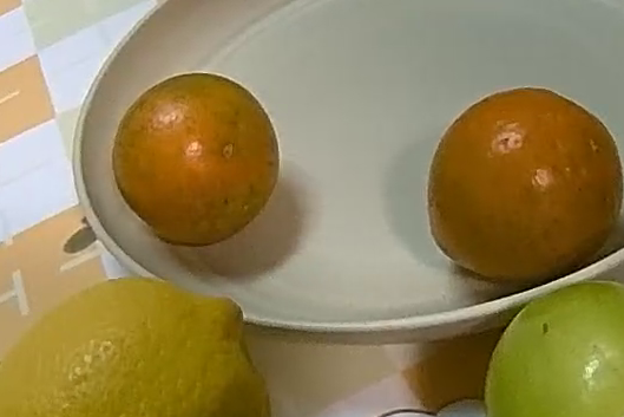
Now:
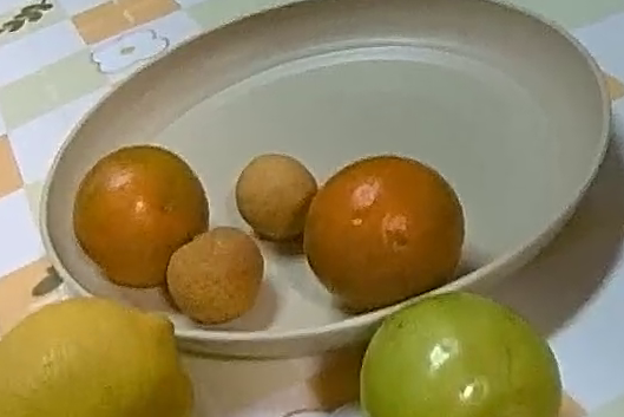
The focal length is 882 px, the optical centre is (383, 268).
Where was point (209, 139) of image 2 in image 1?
[275, 64]
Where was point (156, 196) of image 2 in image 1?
[213, 137]
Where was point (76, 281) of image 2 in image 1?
[114, 240]
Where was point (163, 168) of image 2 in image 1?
[222, 102]
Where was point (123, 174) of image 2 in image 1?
[173, 108]
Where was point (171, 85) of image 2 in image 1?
[228, 0]
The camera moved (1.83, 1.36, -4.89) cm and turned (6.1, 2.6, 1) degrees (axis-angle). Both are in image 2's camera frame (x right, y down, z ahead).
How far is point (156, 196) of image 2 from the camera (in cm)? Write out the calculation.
Same point in image 1: (213, 137)
Lens distortion: small
With the camera's turn undone = (213, 137) rotated by (-6.1, -2.6, -1) degrees = (172, 234)
Disparity in y = 234 - 196 = 38 px
Pixels from centre = 234 - 268 = -34 px
Depth = (focal length · move down - pixels from centre · move ahead) / disparity = (882 · 1.36 - (-34) · (-4.89)) / 38 = (1199.52 - 166.26) / 38 = 1033.26 / 38 = 27.2 cm
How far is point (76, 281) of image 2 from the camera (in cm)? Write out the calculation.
Same point in image 1: (114, 240)
Lens distortion: too large to triangulate
Depth by eye ≈ 26.3 cm
